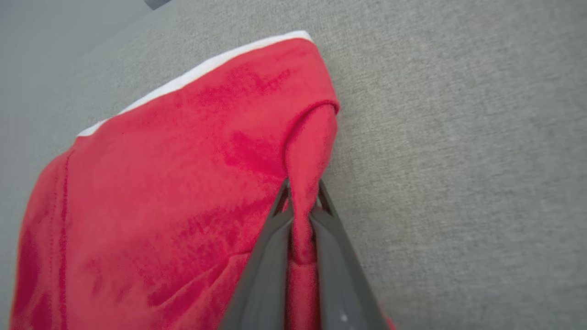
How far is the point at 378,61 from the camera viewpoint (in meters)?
0.123

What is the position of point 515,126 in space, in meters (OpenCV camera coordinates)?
(0.099, -0.017, 0.096)

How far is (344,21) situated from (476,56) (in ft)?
0.241

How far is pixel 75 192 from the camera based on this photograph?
6.37 inches

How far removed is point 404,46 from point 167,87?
0.160 metres

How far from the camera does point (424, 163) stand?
0.343 ft

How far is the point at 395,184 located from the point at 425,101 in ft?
0.146

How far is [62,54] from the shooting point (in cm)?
57.7

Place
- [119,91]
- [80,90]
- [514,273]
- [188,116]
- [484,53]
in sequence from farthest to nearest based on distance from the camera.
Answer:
[80,90], [119,91], [188,116], [484,53], [514,273]

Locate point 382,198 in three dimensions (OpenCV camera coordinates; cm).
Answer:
(4.3, 1.6, 10.7)

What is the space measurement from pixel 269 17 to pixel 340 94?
83 mm

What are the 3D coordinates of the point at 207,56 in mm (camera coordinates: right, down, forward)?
(-63, -80, 166)

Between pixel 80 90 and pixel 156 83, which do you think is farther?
pixel 80 90

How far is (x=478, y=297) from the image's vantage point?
88 mm

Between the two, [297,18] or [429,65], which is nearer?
[429,65]

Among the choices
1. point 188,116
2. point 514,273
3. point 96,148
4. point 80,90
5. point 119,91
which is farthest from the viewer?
point 80,90

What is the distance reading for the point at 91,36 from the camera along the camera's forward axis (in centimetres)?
54.6

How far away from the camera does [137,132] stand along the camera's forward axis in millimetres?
157

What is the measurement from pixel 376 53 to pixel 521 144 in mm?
80

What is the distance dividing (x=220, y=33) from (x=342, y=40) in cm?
9.4

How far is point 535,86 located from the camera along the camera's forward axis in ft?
0.318

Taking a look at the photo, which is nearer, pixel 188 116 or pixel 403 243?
pixel 403 243

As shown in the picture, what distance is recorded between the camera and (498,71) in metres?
0.103
